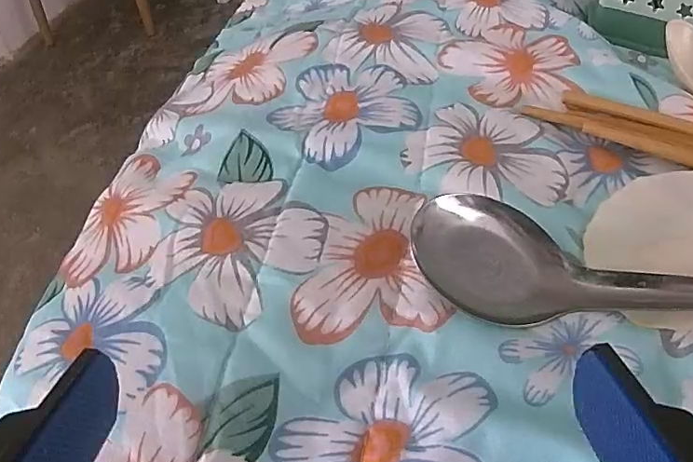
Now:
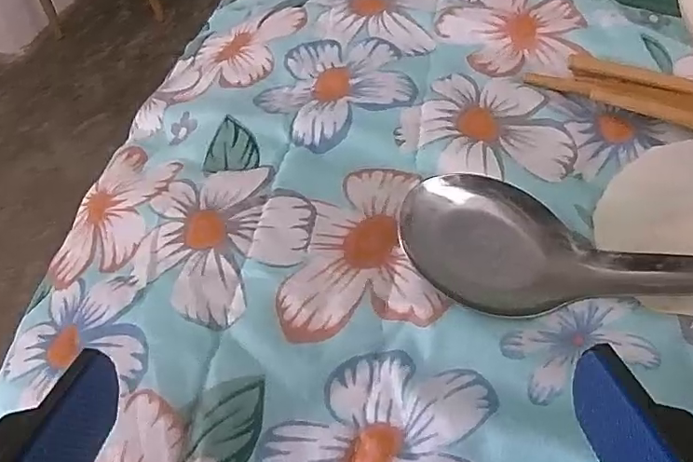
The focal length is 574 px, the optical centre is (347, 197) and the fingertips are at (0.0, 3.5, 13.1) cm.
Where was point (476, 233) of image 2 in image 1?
[480, 249]
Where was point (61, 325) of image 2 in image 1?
[76, 322]
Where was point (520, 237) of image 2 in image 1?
[518, 255]
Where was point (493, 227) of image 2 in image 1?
[495, 244]
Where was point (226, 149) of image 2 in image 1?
[240, 162]
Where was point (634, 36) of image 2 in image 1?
[624, 75]
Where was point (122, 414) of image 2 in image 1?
[138, 409]
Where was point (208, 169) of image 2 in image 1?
[222, 179]
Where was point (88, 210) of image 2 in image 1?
[101, 213]
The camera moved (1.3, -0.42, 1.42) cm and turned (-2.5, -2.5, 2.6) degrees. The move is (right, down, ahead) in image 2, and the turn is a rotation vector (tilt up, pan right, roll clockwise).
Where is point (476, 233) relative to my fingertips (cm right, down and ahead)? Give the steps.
In image 1: (480, 249)
Lens distortion: small
Without the rotation = (480, 249) rotated by (2.5, 2.5, -2.6) degrees = (508, 218)
Disparity in x = 508 - 476 = 32 px
Pixels from centre = 508 - 347 = 161 px
Depth = (focal length × move right - pixels from centre × move ahead) / disparity = (574 × 1.3 - 161 × 1.42) / 32 = (746.2 - 228.62) / 32 = 517.58 / 32 = 16.2 cm
Right of the camera = (x - centre x) × depth / focal length = (476 - 347) × 16.2 / 574 = 3.6 cm
Down from the camera = (y - centre y) × depth / focal length = (233 - 197) × 16.2 / 574 = 1.0 cm
Offset = (right, down, depth) - fingertips = (3.6, 1.0, 16.2) - (0.0, 3.5, 13.1) = (3.6, -2.5, 3.1) cm
Between the fingers? no
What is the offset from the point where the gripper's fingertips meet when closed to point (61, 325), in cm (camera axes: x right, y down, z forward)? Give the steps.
In image 1: (76, 322)
Lens distortion: too large to triangulate
Depth ≈ 18.5 cm
Right of the camera ≈ -10.3 cm
Down from the camera ≈ 4.6 cm
Offset = (right, down, depth) - fingertips = (-10.3, 4.6, 18.5) - (0.0, 3.5, 13.1) = (-10.3, 1.1, 5.4) cm
Between the fingers? no
